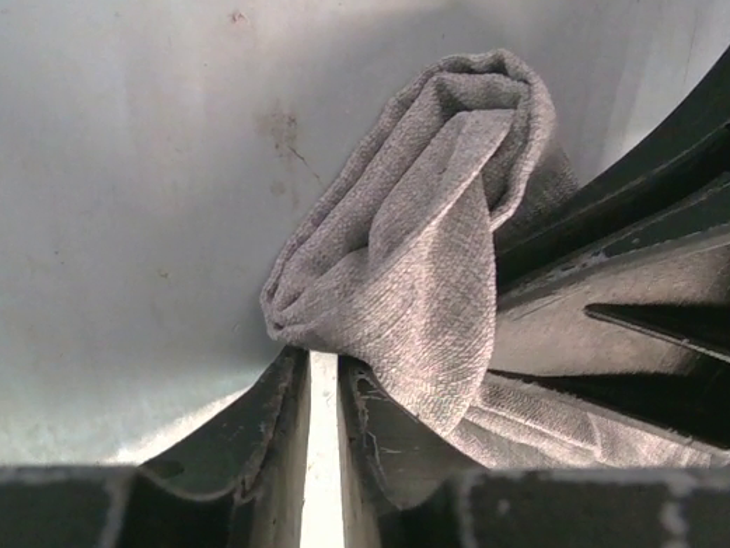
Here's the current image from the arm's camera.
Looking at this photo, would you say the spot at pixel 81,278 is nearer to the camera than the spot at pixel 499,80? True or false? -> True
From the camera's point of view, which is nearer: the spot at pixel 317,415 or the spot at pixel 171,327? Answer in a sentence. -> It looks like the spot at pixel 171,327 is nearer.
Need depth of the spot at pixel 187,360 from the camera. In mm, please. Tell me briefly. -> Estimated at 131 millimetres.
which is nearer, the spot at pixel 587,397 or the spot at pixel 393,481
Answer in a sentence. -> It looks like the spot at pixel 393,481 is nearer.
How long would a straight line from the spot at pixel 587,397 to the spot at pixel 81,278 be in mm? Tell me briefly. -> Close to 116 millimetres.
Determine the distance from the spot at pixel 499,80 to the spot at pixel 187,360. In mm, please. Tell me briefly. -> Approximately 91 millimetres.
